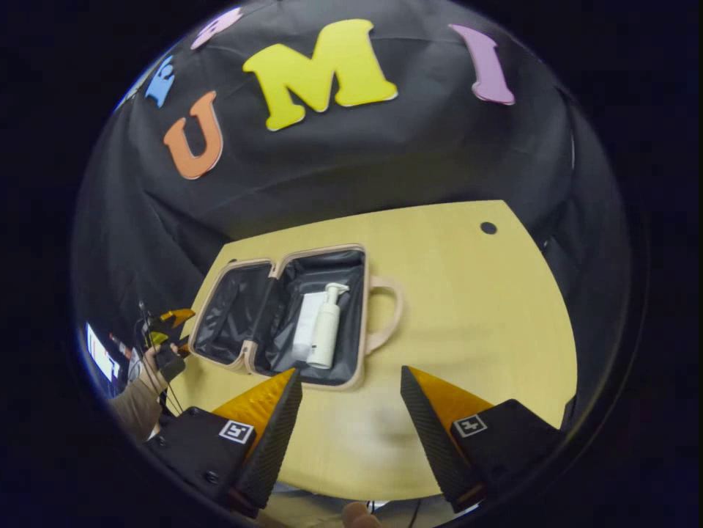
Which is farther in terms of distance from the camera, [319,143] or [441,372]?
[319,143]

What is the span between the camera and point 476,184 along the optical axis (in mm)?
585

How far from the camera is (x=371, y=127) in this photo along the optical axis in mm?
490

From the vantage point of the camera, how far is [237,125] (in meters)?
0.514

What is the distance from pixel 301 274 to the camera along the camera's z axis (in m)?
0.553

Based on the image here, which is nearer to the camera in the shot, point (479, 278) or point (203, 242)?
point (479, 278)

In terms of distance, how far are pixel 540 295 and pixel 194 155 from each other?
1.111 metres

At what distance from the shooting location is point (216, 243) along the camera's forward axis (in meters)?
0.921

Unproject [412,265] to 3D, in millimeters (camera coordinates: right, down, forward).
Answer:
(148, 3, 545)

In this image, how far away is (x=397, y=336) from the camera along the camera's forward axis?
0.432 m

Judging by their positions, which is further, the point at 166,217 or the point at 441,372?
the point at 166,217

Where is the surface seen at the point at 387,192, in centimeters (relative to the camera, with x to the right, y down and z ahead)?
(10.7, -24.3, 65.7)

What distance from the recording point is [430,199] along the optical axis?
0.655m

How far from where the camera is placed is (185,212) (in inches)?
30.58

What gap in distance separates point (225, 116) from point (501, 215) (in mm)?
905

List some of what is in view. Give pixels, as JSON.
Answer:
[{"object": "tan sleeve", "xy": [135, 407]}]

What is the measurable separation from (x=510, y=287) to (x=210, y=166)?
0.972 metres

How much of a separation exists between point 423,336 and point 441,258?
0.740 ft
